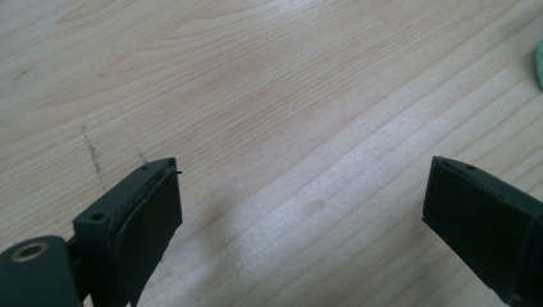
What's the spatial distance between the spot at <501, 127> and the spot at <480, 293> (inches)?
Looks like 2.7 in.
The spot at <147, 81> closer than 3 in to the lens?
Nope.
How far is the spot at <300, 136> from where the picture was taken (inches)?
Roughly 5.0 in.
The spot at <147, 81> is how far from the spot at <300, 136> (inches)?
~3.4 in
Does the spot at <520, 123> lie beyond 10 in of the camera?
Nope.
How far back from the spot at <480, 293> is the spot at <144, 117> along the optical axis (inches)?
The spot at <144, 117> is 1.6 in farther back.
